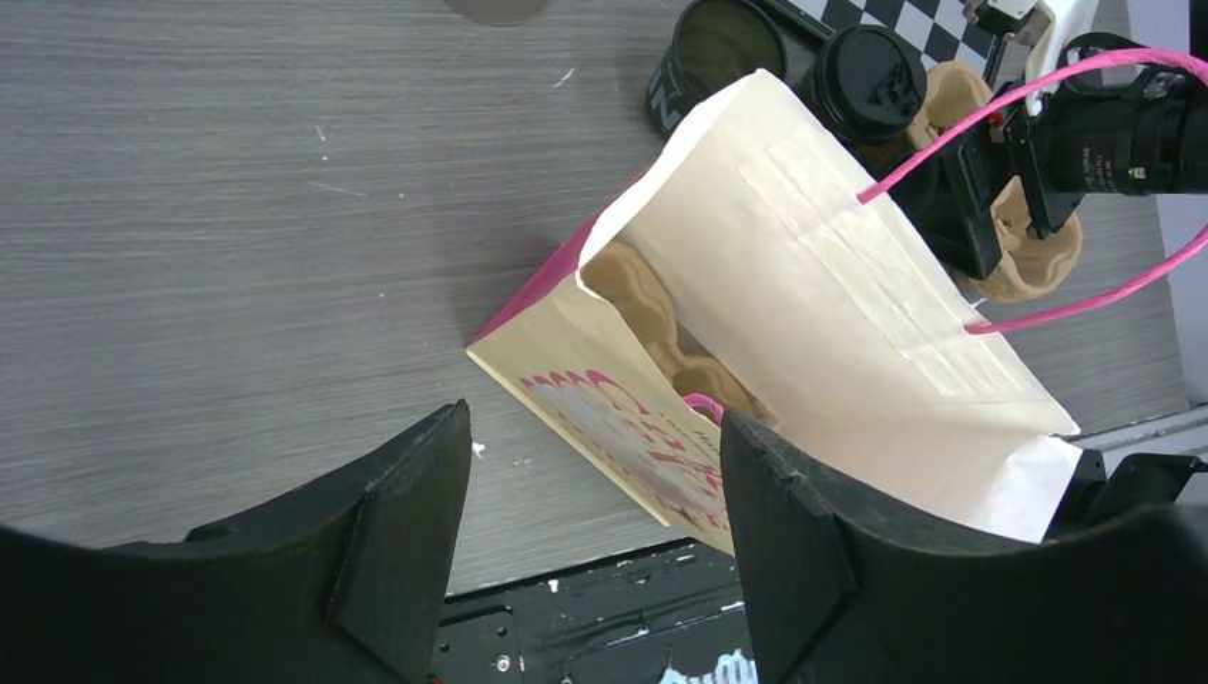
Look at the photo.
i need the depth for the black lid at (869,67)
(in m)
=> Estimated at 0.449 m.
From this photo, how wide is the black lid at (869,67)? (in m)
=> Roughly 0.083 m.
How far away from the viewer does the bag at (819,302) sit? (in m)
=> The bag at (819,302) sits about 0.305 m away.
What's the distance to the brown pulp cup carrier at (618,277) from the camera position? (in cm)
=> The camera is 39.7 cm from the brown pulp cup carrier at (618,277).
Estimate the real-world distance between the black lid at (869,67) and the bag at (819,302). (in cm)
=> Roughly 24.9 cm.
